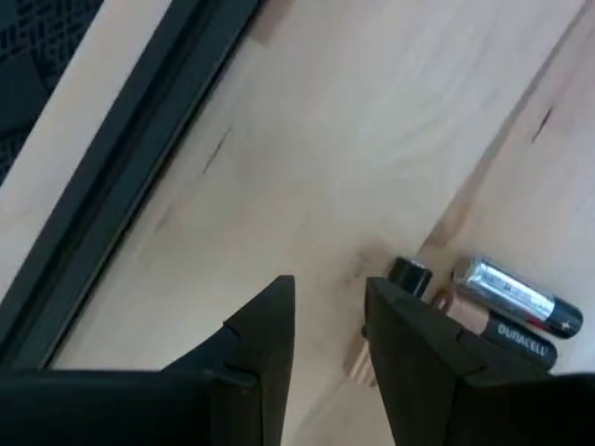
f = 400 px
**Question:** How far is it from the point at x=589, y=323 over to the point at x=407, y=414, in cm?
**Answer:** 12.9

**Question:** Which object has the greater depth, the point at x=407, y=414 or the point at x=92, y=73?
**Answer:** point at x=92, y=73

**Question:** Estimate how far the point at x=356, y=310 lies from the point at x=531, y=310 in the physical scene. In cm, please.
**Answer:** 6.4

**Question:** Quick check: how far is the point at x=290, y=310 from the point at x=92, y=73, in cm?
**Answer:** 10.0

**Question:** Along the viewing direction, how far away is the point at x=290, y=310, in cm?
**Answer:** 8.8

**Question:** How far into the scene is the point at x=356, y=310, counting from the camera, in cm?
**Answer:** 15.3

